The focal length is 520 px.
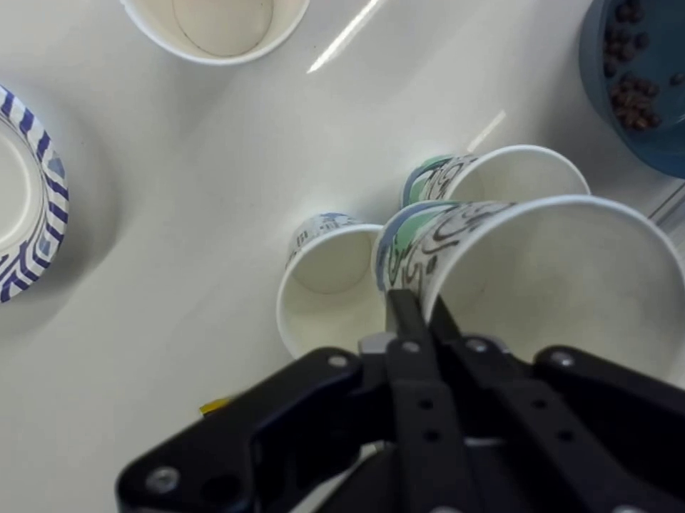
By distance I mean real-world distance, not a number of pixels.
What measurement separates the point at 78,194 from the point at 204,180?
0.083 metres

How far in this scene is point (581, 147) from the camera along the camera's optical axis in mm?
397

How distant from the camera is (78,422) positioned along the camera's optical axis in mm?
385

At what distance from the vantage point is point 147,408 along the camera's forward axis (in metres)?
0.392

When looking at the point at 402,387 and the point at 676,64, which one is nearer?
the point at 402,387

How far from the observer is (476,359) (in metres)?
0.123

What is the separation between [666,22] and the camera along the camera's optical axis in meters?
0.377

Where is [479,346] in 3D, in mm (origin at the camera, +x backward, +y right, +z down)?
(-128, 33, 22)

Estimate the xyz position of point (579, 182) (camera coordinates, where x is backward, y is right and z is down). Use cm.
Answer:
(-28.0, 12.4, -3.9)

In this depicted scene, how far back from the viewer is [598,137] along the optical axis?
39.7cm

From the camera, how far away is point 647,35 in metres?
0.375

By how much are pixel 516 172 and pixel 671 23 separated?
0.682 ft

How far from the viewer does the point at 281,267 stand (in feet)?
1.248

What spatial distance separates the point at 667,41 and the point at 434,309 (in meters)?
0.350

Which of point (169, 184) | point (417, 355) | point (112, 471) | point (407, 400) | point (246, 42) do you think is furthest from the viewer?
point (112, 471)

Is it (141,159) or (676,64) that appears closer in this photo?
(141,159)

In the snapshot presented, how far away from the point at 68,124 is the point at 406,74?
0.733 ft

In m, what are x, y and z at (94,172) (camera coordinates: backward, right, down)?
(-0.339, -0.163, -0.055)

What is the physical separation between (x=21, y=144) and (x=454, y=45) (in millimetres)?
290

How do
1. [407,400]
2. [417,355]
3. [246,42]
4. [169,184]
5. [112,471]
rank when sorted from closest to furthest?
[407,400] → [417,355] → [246,42] → [169,184] → [112,471]

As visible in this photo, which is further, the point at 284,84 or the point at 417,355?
the point at 284,84

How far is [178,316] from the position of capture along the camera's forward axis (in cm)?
37.6

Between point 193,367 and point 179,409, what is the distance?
0.123 feet
